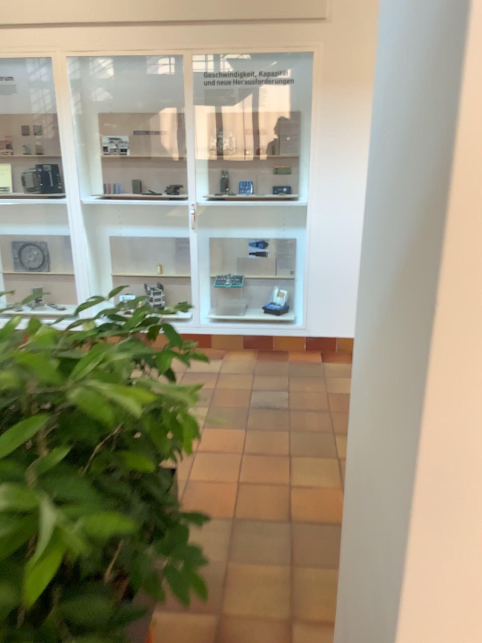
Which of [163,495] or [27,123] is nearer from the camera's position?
[163,495]

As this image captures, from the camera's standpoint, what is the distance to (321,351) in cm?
412

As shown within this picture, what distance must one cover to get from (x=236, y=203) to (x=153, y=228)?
0.78 metres

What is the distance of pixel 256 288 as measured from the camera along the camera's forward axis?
4398mm

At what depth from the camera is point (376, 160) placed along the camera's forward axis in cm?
95

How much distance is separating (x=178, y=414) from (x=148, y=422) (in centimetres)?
9

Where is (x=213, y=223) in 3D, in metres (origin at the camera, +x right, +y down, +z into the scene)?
(-0.22, -0.74, 4.29)

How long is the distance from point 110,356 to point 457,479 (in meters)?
0.68

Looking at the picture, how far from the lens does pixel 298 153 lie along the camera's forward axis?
3.96 m

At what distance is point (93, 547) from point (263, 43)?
3.46 meters

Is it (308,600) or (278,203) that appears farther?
(278,203)

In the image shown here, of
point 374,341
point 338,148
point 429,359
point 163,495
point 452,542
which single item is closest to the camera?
point 429,359

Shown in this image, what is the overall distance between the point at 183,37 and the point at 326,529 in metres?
3.14

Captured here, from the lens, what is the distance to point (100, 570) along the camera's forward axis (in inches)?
41.2

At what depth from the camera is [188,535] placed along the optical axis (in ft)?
6.82

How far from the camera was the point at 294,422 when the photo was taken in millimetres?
3088

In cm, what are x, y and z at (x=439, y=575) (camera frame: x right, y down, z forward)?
(25, 33, 67)

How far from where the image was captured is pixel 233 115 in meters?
4.03

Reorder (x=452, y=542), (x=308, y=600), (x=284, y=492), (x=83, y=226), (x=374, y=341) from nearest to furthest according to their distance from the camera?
(x=452, y=542)
(x=374, y=341)
(x=308, y=600)
(x=284, y=492)
(x=83, y=226)

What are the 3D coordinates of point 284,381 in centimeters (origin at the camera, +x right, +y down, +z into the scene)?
(30, 46, 363)

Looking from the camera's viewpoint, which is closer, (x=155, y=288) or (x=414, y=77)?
(x=414, y=77)

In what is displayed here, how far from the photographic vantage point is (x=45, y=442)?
3.09ft

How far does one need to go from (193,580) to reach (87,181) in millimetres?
3753
